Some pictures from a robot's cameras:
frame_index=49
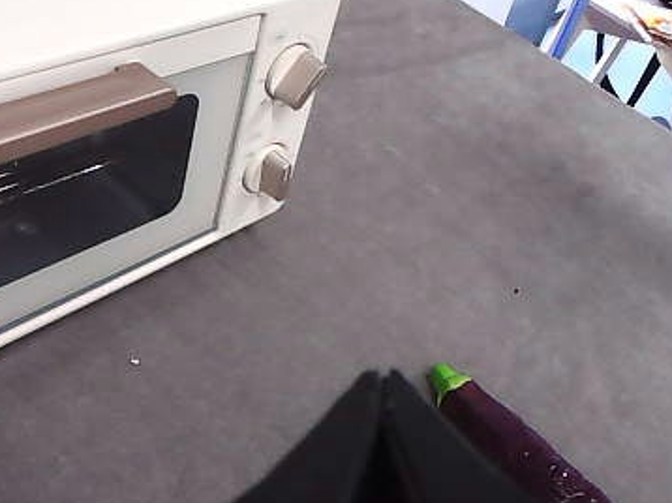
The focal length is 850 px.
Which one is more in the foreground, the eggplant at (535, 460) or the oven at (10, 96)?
The oven.
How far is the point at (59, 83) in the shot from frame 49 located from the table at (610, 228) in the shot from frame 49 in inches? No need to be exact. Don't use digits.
Twenty-one inches.
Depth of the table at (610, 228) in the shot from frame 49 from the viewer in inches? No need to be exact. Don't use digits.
Twenty-nine inches.
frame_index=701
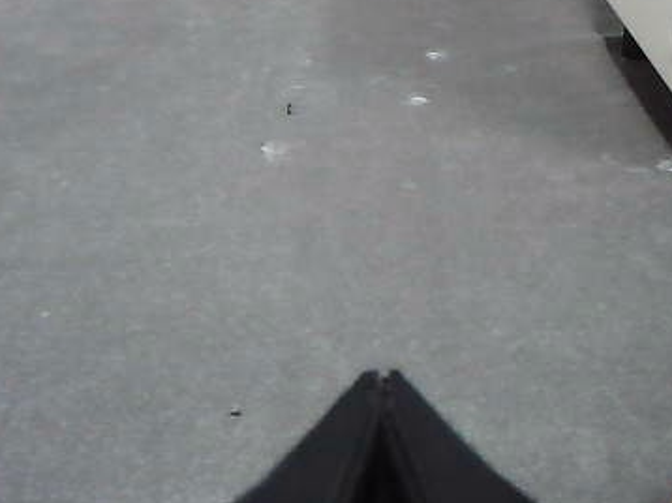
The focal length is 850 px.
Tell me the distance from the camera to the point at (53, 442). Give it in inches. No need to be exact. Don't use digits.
Eleven inches.
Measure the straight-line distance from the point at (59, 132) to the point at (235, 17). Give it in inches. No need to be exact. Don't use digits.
Eight inches.
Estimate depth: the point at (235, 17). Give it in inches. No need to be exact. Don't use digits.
Twenty-five inches.
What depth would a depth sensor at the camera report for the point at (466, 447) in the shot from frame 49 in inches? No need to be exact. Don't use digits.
Four inches.
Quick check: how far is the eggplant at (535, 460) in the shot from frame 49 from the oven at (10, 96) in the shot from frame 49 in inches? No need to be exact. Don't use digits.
Thirteen inches.
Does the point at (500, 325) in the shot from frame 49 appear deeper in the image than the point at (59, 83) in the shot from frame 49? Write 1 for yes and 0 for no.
1
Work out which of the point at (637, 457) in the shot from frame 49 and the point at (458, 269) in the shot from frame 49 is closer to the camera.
The point at (637, 457) in the shot from frame 49.
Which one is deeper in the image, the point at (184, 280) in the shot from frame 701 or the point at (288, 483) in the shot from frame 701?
The point at (184, 280) in the shot from frame 701.
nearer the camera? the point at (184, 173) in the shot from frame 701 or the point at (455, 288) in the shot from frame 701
The point at (455, 288) in the shot from frame 701.
